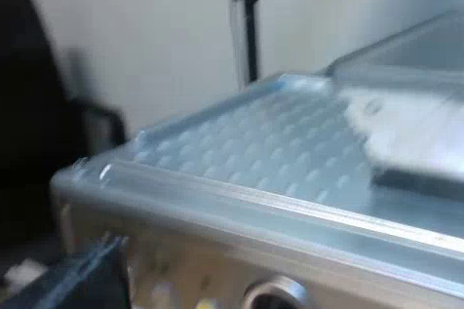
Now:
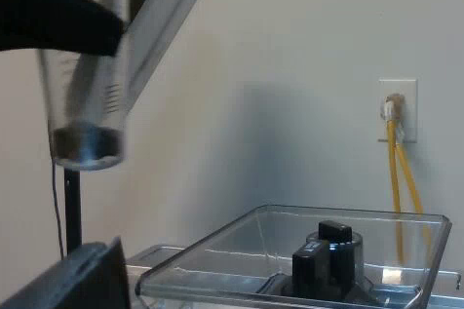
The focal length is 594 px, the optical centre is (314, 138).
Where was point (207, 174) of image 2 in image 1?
[379, 10]
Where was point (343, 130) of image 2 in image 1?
out of view
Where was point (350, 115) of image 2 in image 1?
out of view
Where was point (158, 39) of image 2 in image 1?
out of view
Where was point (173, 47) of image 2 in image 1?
out of view
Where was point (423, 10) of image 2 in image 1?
out of view
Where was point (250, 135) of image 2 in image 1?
out of view
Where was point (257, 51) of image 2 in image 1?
out of view
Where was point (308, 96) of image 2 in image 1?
out of view
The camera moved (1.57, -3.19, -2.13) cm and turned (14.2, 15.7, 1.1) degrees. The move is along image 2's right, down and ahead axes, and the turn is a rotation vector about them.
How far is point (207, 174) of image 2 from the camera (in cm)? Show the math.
Same point in image 1: (379, 10)
Lens distortion: small
Without the rotation = (379, 10) rotated by (-14.2, -15.7, -1.1) degrees = (214, 160)
Parallax in y = 160 - 174 = -14 px
Pixels from centre = 160 - 138 = 22 px
Depth = (focal length * move down - pixels from centre * move ahead) / parallax = (594 * (-3.19) - 22 * (-2.13)) / (-14) = (-1894.86 - (-46.86)) / (-14) = -1848 / (-14) = 132.0 cm
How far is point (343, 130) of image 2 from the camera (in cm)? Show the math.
Same point in image 1: out of view, so can't triangulate
Estimated depth ~ 122.4 cm
